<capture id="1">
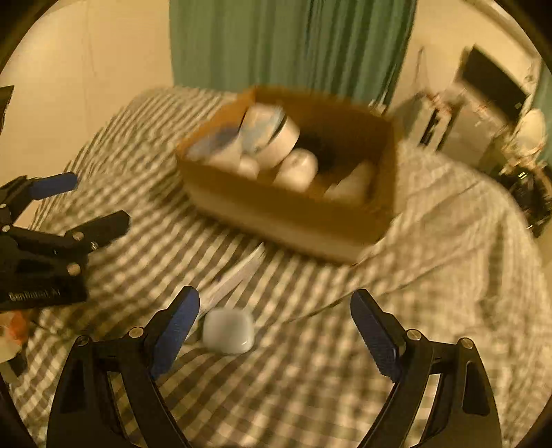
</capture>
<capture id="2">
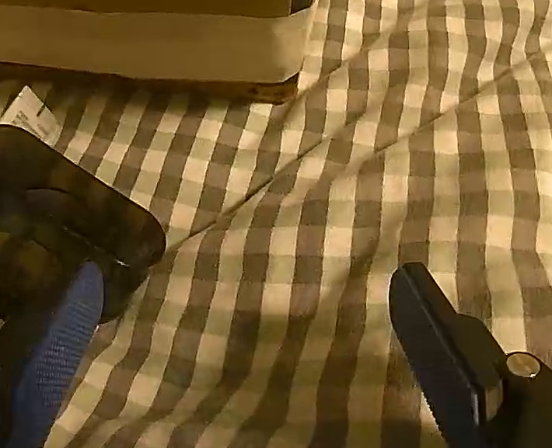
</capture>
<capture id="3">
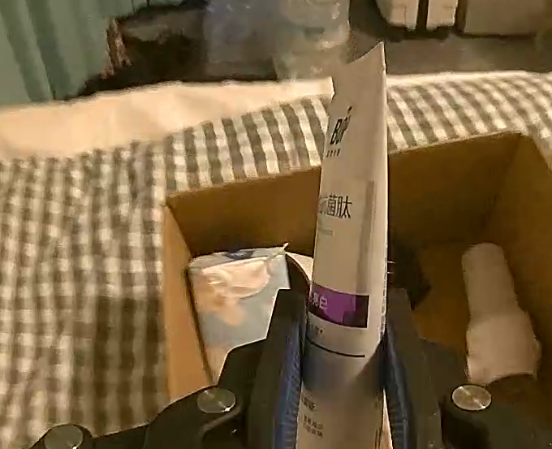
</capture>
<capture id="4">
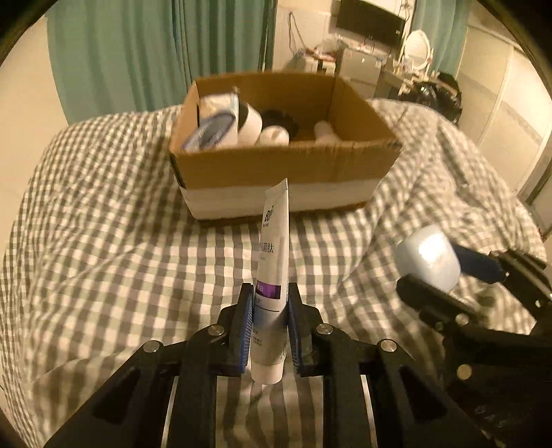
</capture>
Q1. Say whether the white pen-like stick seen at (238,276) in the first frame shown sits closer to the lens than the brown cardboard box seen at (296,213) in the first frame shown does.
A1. No

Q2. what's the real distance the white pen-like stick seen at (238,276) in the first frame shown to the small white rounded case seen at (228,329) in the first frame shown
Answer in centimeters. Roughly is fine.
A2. 6 cm

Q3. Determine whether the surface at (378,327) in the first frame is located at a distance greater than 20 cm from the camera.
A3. No

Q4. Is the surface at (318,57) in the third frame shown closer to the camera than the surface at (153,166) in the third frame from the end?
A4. No

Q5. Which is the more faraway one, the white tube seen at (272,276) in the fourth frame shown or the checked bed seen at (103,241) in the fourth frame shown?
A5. The checked bed

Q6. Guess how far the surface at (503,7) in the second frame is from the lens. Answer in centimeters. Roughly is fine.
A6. 20 cm

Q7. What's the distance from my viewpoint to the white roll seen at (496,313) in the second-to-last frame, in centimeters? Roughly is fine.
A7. 29 cm

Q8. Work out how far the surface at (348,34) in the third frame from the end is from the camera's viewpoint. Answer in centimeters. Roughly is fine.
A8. 22 cm

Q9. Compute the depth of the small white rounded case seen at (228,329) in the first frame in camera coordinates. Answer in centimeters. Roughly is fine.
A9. 19 cm

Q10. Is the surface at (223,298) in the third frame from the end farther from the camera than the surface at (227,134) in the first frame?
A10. No

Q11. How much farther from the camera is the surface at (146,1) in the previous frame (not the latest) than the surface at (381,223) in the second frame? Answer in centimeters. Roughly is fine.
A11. 190 cm

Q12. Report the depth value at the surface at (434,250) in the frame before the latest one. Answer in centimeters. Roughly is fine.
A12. 35 cm

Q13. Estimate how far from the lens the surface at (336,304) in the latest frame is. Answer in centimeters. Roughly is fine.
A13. 20 cm

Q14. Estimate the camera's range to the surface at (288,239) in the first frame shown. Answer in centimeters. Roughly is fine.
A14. 22 cm

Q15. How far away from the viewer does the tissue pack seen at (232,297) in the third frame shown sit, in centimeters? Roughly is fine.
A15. 27 cm

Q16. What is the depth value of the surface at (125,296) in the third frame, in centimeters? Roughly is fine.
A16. 35 cm

